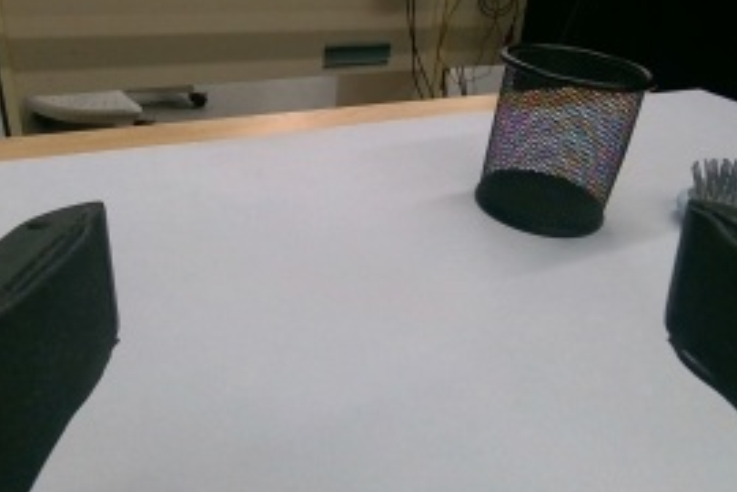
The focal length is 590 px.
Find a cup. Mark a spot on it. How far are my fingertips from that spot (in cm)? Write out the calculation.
Where the fingertips would meet: at (376, 227), depth: about 11.4 cm
Cup: at (571, 91), depth: about 32.1 cm
Ahead = object depth - fingertip depth = 32.1 - 11.4 = 20.7 cm
Right of the fingertips: about 12.4 cm
Down from the fingertips: about -6.0 cm
Distance = sqrt(ahead^2 + right^2 + down^2) = sqrt(20.7^2 + 12.4^2 + (-6.0)^2) = 24.9 cm
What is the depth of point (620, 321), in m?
0.292
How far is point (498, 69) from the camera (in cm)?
192.4
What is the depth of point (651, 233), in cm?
37.6
